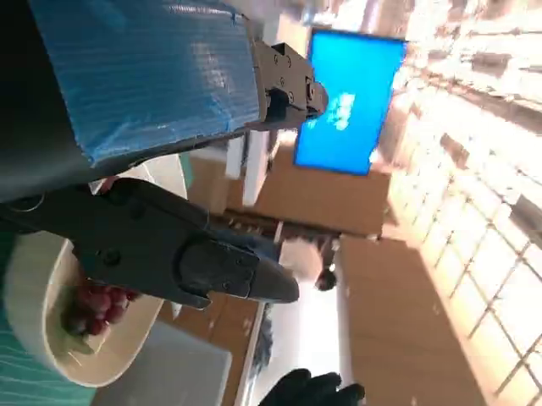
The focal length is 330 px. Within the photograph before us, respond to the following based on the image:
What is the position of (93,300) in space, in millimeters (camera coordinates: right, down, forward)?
(-159, 86, 297)

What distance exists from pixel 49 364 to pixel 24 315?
0.043 m

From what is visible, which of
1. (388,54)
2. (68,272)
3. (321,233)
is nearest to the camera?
(68,272)

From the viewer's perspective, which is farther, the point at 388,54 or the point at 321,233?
the point at 321,233

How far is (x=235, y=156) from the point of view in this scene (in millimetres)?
1319

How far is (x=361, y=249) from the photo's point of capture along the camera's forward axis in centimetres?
235.5

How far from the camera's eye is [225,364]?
948mm

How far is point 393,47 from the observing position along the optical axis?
0.923 meters

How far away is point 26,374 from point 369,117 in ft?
3.426

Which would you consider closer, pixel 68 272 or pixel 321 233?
pixel 68 272

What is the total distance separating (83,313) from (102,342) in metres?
0.058

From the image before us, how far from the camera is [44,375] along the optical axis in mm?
300

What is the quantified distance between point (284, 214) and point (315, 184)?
34.6 centimetres

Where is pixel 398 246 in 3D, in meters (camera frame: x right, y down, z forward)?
(0.949, 0.306, 2.445)

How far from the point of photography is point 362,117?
1076mm

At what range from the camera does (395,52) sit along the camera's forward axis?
3.057ft

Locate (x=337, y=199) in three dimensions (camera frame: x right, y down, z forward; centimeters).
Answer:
(54.0, -4.8, 265.4)

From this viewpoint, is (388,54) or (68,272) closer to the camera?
(68,272)

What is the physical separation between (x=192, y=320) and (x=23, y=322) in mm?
1777

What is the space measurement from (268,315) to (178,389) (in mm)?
1233

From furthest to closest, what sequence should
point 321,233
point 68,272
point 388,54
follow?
point 321,233
point 388,54
point 68,272

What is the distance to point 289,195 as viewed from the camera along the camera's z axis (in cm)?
268.8

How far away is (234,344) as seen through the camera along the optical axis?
1783 millimetres
